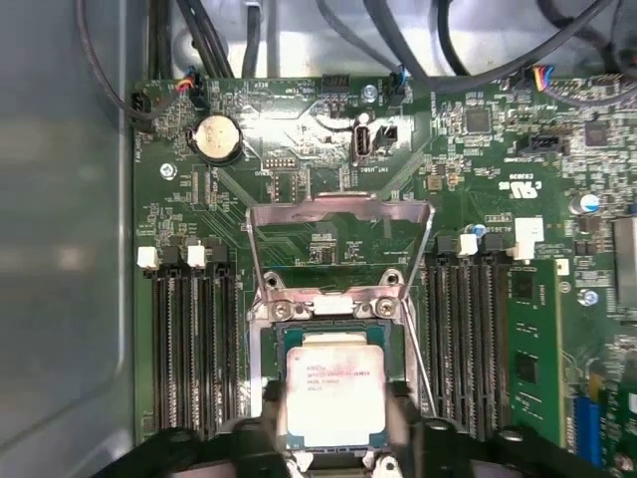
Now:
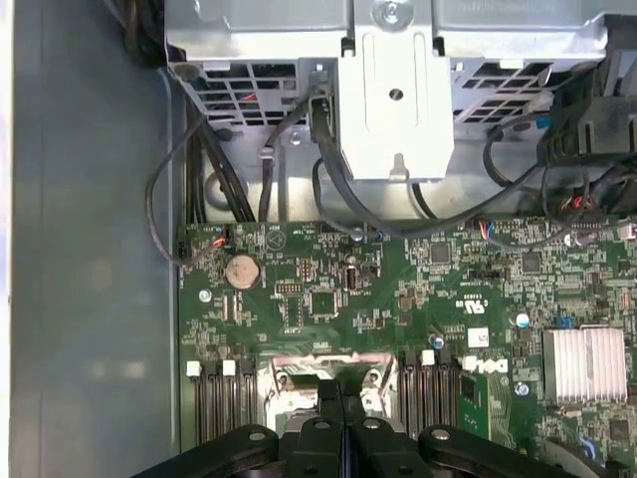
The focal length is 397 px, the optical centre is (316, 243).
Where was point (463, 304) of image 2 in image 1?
[509, 186]
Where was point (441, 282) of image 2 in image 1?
[479, 157]
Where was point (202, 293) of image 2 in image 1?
[165, 167]
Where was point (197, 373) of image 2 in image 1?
[153, 265]
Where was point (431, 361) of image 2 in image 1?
[472, 250]
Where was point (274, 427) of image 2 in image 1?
[258, 347]
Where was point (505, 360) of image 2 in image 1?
[564, 260]
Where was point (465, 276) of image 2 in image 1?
[511, 150]
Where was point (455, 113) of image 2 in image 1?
out of view
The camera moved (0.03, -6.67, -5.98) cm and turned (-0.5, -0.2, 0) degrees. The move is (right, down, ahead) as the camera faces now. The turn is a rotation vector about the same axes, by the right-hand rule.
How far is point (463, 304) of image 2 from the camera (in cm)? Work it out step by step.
Match in image 1: (509, 186)
Lens distortion: small
Without the rotation = (509, 186) rotated by (0.5, 0.2, 0) degrees = (511, 182)
Disparity in y = 182 − 304 = -122 px
Pixels from centre = 182 − 243 = -61 px
Depth = (focal length × move down − pixels from centre × move ahead) / disparity = (397 × (-6.67) − (-61) × (-5.98)) / (-122) = (-2647.99 − 364.78) / (-122) = -3012.77 / (-122) = 24.7 cm
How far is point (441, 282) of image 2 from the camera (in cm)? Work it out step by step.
Match in image 1: (479, 157)
Lens distortion: small
Without the rotation = (479, 157) rotated by (0.5, 0.2, 0) degrees = (481, 153)
Disparity in y = 153 − 282 = -129 px
Pixels from centre = 153 − 243 = -90 px
Depth = (focal length × move down − pixels from centre × move ahead) / disparity = (397 × (-6.67) − (-90) × (-5.98)) / (-129) = (-2647.99 − 538.2) / (-129) = -3186.19 / (-129) = 24.7 cm
